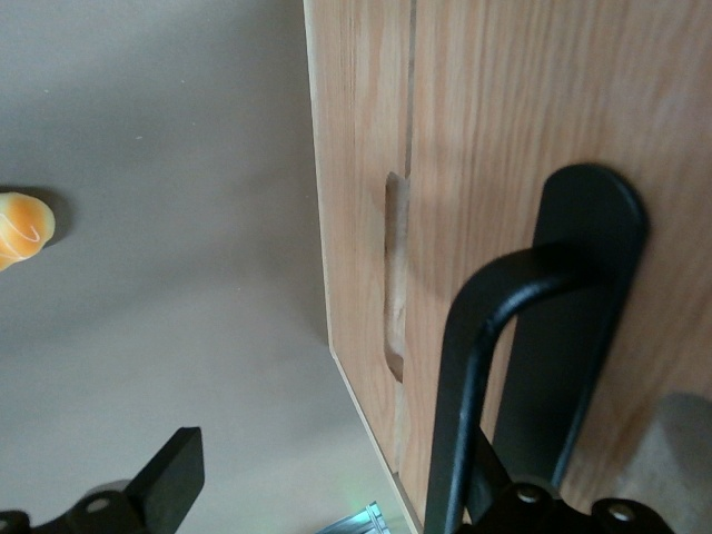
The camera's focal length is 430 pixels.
jaws-to-top drawer at <534, 145> translation (m): 0.060 to the right / 0.094 up / 0.032 back
